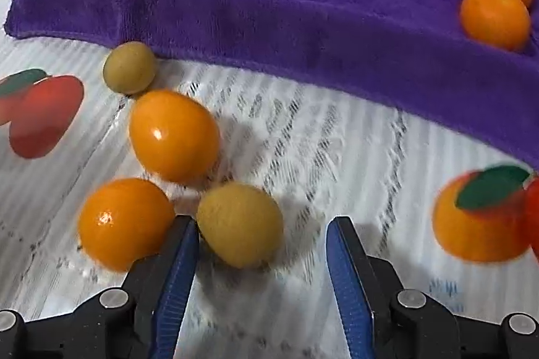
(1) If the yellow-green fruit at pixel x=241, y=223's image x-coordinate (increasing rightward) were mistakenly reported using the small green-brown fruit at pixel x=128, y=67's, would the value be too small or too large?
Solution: too small
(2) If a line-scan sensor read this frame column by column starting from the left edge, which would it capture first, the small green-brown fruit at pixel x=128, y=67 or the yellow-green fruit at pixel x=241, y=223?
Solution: the small green-brown fruit
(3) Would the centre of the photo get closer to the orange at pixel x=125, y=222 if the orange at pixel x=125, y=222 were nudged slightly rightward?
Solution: yes
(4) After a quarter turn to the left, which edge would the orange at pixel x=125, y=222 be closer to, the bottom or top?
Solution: bottom
